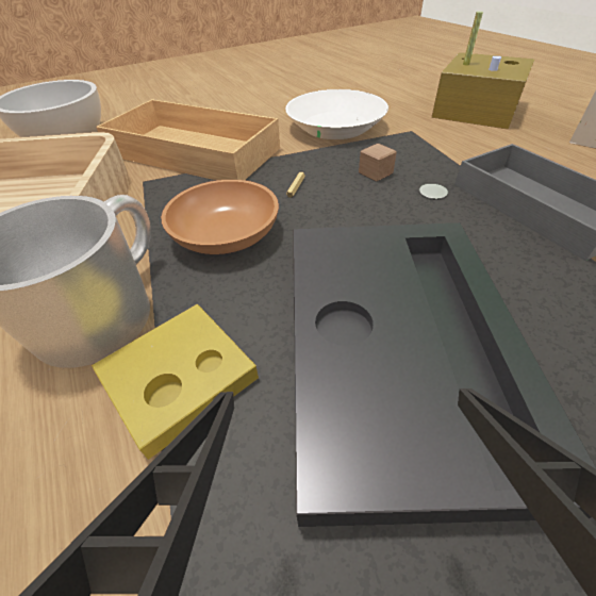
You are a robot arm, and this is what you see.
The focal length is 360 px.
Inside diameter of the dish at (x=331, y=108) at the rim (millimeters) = 114
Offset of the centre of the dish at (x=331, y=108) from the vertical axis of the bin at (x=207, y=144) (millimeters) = 170
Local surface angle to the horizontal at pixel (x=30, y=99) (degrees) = 81
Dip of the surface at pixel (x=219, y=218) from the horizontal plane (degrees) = 2
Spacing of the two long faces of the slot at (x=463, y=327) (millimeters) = 28
